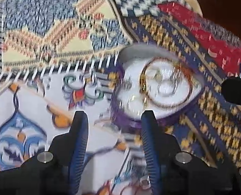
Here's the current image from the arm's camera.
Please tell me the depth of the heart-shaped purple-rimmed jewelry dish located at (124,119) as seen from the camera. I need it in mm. About 202 mm.
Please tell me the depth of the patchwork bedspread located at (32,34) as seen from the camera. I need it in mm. About 255 mm.
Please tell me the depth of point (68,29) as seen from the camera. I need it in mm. About 268 mm.
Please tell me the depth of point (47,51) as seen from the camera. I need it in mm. About 247 mm.
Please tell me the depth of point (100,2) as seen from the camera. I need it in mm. About 307 mm.
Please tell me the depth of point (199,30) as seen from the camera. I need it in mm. About 315 mm.
